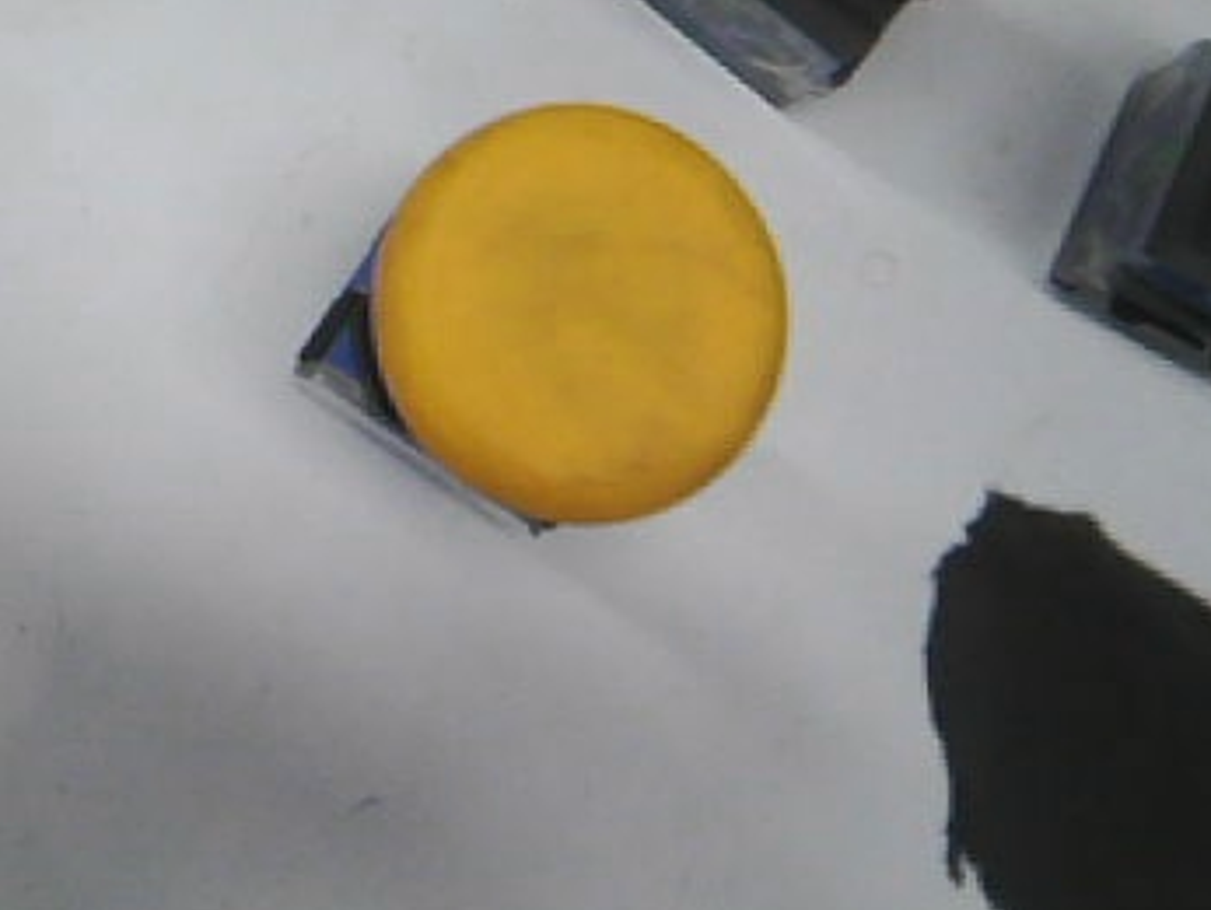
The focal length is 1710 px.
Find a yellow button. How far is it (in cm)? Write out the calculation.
Pixel: (579, 285)
Endpoints: (581, 106), (581, 519)
Size in the image = 519 − 106 = 413 px
True size ≈ 3.8 cm
Depth = focal length × true size ÷ size in the image = 1710 × 3.8 ÷ 413 = 15.7 cm
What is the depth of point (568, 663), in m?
0.223
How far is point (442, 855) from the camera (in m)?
0.217
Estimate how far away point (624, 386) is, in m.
0.154
